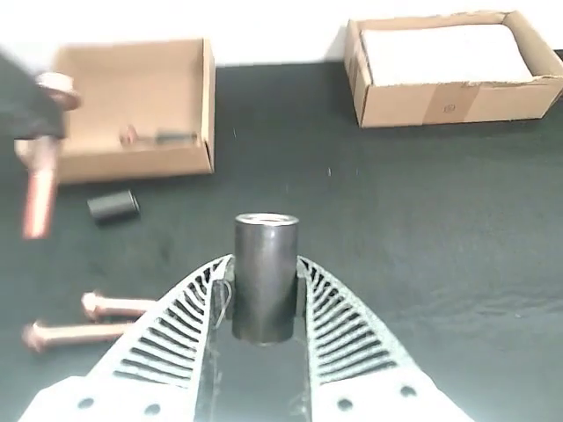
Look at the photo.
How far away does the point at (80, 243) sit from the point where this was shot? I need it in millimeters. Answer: 349 mm.
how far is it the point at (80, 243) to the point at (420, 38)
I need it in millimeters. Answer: 387 mm.
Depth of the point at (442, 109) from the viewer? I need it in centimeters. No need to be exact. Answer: 39 cm.
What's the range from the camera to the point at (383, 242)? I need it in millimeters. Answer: 332 mm.
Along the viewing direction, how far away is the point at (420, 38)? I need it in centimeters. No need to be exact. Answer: 42 cm.
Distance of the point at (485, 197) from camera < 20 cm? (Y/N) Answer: N.
